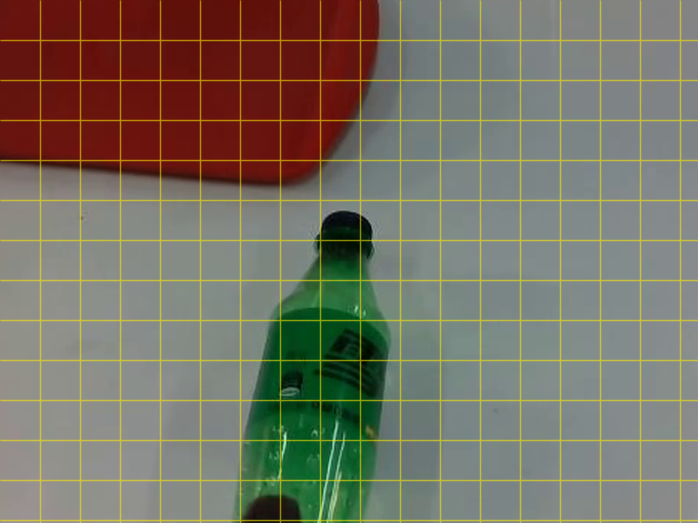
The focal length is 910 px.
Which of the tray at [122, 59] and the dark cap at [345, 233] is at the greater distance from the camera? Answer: That would be the tray.
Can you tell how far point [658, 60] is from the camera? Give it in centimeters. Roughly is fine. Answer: Depth: 66 centimeters.
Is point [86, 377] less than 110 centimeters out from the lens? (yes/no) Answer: Yes
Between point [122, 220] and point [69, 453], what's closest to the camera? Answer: Pretty sure it's point [69, 453].
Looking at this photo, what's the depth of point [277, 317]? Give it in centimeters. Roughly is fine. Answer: Depth: 44 centimeters.
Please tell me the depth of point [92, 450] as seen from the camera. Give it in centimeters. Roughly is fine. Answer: 44 centimeters from the camera.
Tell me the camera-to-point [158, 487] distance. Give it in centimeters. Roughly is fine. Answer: It's 43 centimeters away.
